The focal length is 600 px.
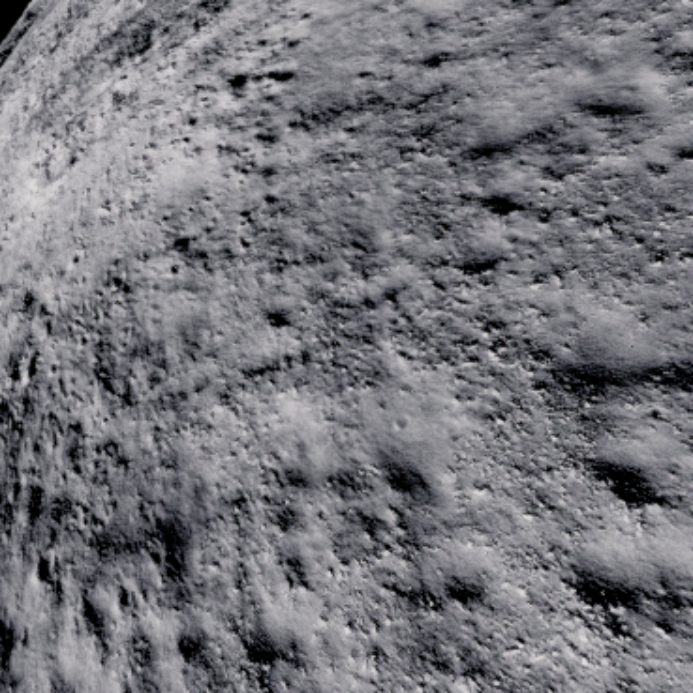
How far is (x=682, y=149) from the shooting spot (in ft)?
26.0

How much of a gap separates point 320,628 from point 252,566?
54.3 inches

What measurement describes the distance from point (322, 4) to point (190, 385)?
10.9 m

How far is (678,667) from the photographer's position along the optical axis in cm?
601

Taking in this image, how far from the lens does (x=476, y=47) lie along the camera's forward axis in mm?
10849

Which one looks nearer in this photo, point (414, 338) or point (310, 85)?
point (414, 338)

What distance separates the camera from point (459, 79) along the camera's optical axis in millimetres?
10725

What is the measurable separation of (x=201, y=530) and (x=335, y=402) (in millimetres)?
2927

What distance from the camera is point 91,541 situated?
10942 mm

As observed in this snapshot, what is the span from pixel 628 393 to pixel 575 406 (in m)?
0.53

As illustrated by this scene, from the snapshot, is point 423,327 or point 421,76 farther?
point 421,76

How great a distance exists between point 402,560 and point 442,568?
0.49 m

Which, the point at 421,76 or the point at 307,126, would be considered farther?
the point at 307,126

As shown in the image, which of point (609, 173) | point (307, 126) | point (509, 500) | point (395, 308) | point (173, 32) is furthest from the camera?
point (173, 32)

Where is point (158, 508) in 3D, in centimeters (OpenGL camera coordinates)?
(-326, -271, -1034)

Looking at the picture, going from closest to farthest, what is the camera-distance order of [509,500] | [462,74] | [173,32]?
[509,500]
[462,74]
[173,32]

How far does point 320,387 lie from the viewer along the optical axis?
31.0 feet

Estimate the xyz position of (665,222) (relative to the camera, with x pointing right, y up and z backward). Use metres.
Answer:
(3.66, 1.52, -7.65)

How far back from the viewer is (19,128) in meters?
37.6

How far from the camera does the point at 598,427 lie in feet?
23.4

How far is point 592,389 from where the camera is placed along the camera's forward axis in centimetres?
731

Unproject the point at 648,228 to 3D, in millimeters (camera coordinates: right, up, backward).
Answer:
(3516, 1472, -7731)

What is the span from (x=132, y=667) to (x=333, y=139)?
985cm
